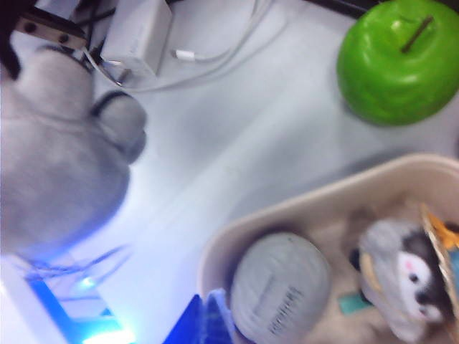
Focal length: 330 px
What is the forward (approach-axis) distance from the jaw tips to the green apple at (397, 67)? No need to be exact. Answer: About 13cm along the axis.
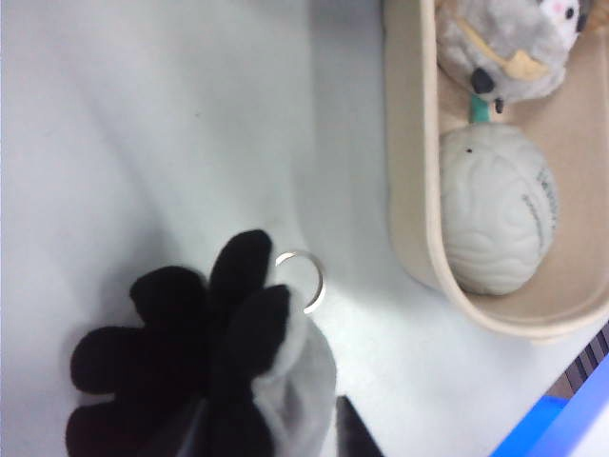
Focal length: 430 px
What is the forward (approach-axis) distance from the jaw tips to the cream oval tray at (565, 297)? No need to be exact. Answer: About 9cm along the axis.
